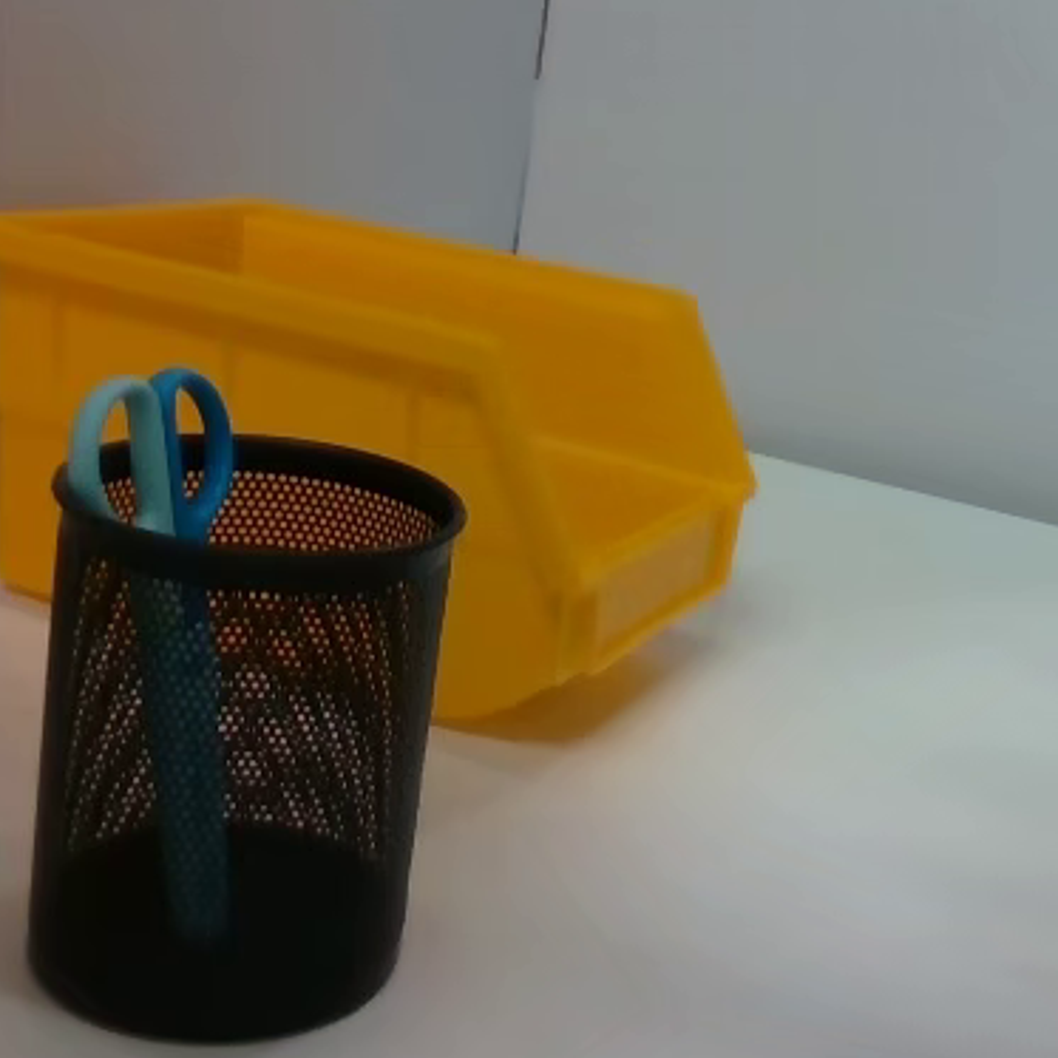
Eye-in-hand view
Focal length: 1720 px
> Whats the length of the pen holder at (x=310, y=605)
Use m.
0.129 m
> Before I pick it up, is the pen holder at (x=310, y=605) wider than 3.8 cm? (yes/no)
Yes
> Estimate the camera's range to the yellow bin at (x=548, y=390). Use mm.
604 mm
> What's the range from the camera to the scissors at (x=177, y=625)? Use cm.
32.6 cm
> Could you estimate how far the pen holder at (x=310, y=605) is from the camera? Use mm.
328 mm
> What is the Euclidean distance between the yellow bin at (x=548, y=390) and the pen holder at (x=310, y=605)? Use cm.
28.1 cm
